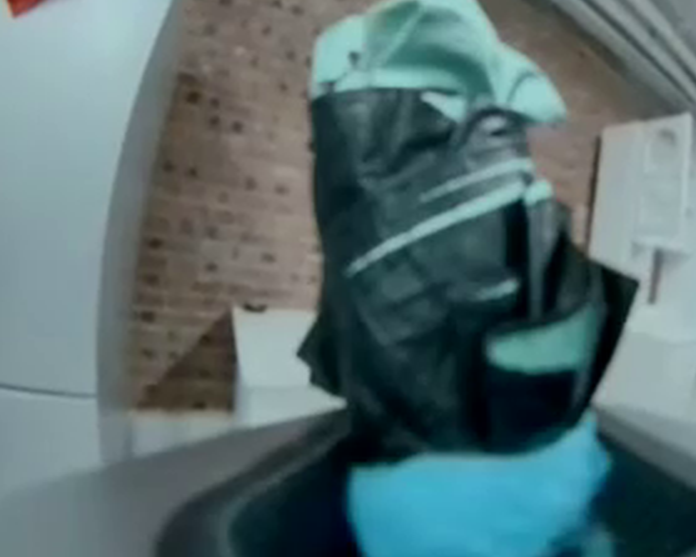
Could you work out the distance between the umbrella @ (x=442, y=256) and pixel (x=679, y=368)?
A: 2.0 m
B: 0.9 m
C: 4.4 m
=> A
Depth to pixel (x=570, y=146), please.
A: 1.7 m
B: 3.2 m
=> A
Tell me the distance from the viewpoint to pixel (x=205, y=93).
A: 1.2 m
B: 2.0 m
=> A
I'm wondering how far pixel (x=570, y=146) is from pixel (x=125, y=340).
A: 0.7 m
B: 3.7 m
C: 1.2 m
D: 2.1 m
=> D
Which is closest to the camera between the umbrella @ (x=442, y=256) and pixel (x=293, y=266)?
A: the umbrella @ (x=442, y=256)
B: pixel (x=293, y=266)
=> A
Is pixel (x=679, y=368) less than 0.9 m out from the lens?
A: Yes
B: No
=> B
